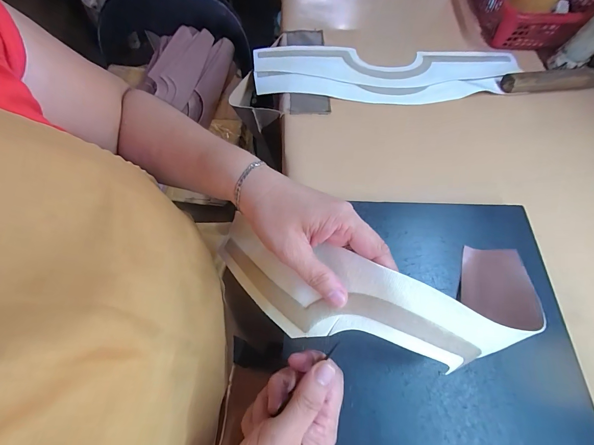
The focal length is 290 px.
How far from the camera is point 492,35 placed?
0.493m

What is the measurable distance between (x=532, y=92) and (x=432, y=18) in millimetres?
241

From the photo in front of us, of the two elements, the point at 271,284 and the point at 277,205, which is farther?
the point at 271,284

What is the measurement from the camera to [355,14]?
1.660 feet

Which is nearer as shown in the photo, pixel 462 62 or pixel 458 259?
pixel 458 259

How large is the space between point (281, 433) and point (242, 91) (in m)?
0.453

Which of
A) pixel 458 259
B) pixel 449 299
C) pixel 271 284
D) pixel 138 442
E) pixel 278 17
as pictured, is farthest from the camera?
pixel 278 17

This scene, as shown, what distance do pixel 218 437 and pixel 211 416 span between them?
1.44 inches

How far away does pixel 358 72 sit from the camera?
0.463m

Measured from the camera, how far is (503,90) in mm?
466

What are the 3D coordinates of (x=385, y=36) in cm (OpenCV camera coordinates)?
(16.7, -35.2, 54.7)

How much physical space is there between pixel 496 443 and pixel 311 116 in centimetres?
42.6

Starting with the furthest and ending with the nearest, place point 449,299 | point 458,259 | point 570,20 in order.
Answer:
point 570,20
point 458,259
point 449,299

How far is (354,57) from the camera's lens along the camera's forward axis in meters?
0.475

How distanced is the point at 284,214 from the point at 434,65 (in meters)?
0.435

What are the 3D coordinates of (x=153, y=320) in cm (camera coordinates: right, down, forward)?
(-8.7, 5.9, 17.6)

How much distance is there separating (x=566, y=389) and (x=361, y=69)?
475 millimetres

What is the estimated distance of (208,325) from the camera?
26.8 centimetres

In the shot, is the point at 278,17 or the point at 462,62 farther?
the point at 278,17

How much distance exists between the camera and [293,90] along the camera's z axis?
1.463ft

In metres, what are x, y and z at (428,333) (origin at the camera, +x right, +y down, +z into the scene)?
(0.092, 0.077, 0.201)

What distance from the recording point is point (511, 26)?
459 mm

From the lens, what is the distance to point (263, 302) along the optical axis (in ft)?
0.827
